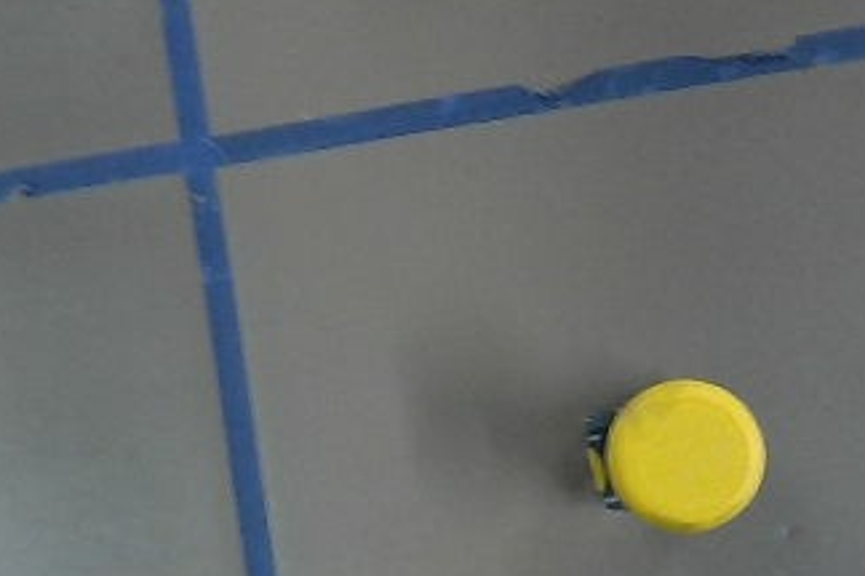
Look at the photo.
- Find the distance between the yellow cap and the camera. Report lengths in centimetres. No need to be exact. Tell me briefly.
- Depth: 31cm.
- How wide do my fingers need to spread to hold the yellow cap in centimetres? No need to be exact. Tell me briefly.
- Roughly 4cm.
